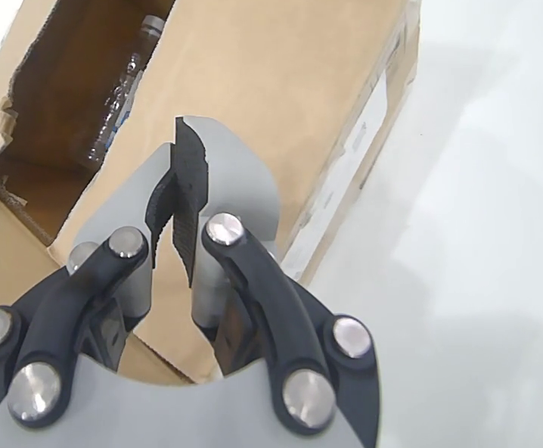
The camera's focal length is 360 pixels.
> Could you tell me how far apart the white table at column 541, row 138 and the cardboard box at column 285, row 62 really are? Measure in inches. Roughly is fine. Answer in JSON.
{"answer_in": 9}
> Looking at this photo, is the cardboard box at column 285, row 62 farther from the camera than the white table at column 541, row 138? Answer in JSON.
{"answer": false}
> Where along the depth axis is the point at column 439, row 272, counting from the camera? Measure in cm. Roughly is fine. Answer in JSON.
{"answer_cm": 31}
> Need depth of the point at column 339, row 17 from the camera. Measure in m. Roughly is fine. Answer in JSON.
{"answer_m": 0.17}
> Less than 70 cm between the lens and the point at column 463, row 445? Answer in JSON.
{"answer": true}
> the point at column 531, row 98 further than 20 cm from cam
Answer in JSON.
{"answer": true}
